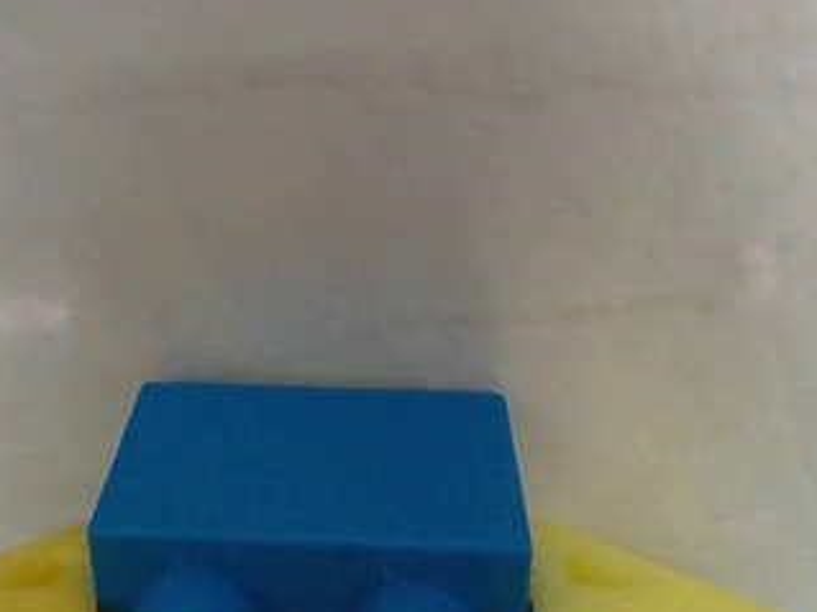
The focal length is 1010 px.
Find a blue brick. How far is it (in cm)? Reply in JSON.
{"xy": [313, 554], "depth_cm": 7.0}
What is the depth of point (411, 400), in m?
0.086
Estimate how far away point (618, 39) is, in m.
0.074
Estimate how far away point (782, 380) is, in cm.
8.3
